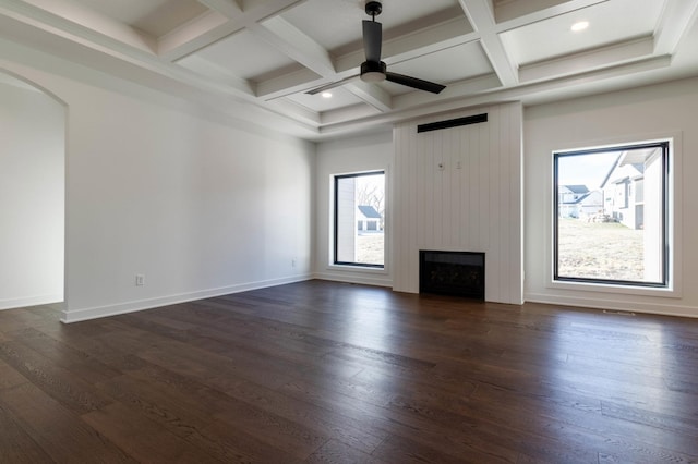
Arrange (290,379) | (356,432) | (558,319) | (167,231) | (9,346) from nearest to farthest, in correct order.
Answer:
(356,432)
(290,379)
(9,346)
(558,319)
(167,231)

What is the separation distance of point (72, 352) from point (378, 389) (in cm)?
248

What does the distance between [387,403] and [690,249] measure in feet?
13.9

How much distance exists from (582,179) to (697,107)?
1.31 meters

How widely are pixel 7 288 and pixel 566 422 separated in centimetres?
590

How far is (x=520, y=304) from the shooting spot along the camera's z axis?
456 centimetres

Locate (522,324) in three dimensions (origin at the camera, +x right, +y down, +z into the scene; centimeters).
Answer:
(186, 98, 362)

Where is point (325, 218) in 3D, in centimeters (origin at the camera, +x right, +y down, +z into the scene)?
(-47, -27, 676)

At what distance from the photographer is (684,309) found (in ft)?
12.8

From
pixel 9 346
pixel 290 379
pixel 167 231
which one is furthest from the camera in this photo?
pixel 167 231

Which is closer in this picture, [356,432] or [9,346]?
[356,432]

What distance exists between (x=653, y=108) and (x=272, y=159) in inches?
210

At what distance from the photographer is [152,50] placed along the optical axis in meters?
3.44

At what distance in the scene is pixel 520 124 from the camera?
15.0 feet

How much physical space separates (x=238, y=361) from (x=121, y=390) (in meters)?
0.74

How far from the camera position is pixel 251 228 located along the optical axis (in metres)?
5.57

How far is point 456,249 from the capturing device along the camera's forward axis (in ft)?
16.6

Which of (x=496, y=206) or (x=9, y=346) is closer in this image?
(x=9, y=346)

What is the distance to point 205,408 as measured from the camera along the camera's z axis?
6.20ft

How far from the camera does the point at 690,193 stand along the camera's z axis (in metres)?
3.89

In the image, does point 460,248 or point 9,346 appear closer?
point 9,346

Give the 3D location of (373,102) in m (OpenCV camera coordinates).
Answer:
(0.35, -1.82, 4.79)

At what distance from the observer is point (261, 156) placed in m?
5.73
